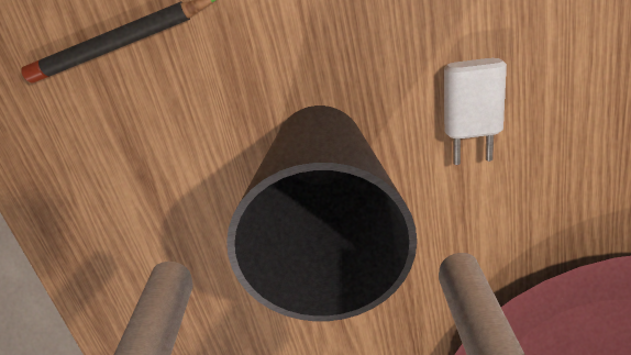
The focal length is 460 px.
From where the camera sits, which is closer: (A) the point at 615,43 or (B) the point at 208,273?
(A) the point at 615,43

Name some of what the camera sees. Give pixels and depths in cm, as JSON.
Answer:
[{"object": "cup", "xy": [321, 223], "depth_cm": 24.6}, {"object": "pen", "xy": [114, 39], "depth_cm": 23.6}, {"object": "plug", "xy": [474, 101], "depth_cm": 24.3}]

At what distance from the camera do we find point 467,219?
29.5 centimetres

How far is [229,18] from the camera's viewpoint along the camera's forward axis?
241 millimetres

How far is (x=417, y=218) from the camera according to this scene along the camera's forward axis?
0.966 ft

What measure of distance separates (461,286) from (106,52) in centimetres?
21.0

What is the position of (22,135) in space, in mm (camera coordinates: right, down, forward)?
(-170, -24, 269)

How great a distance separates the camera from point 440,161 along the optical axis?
0.277 m

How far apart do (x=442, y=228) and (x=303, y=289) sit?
12.9 cm

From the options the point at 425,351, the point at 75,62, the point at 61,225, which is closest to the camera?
the point at 75,62

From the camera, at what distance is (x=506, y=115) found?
26.4 centimetres

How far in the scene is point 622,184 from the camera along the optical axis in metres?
0.284

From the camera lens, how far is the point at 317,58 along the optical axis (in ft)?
0.819

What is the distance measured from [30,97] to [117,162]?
57mm

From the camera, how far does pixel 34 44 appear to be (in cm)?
24.7

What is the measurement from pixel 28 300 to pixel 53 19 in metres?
1.329

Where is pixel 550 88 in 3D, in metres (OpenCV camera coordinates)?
(0.134, -0.051, 0.257)
